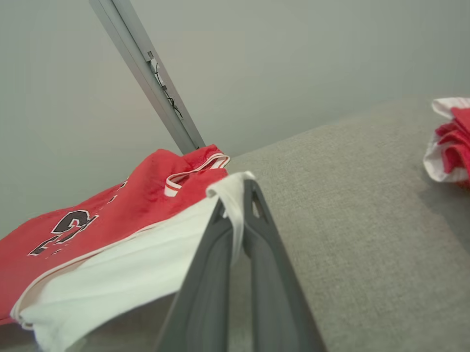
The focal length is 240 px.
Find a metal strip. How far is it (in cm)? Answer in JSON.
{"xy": [147, 74], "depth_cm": 50.6}
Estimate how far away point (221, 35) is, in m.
0.472
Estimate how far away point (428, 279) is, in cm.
12.6
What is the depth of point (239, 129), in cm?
58.6
